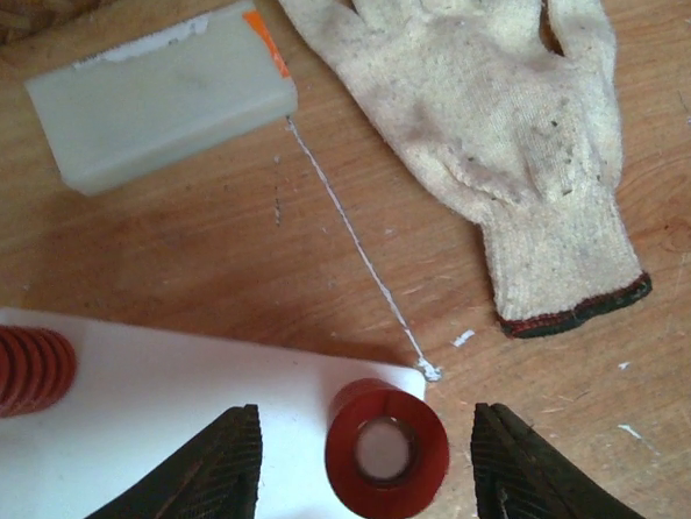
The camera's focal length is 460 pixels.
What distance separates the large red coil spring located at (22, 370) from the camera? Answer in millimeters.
Approximately 135 millimeters.

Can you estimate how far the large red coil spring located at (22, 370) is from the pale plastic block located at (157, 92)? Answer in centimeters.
Approximately 11.2 centimeters.

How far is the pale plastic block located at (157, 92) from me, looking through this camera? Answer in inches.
Approximately 7.2 inches.

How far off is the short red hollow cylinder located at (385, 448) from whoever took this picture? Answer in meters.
Approximately 0.106 meters.

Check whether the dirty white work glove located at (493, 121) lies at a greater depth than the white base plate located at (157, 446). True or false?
True.

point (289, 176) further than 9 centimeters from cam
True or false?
True.

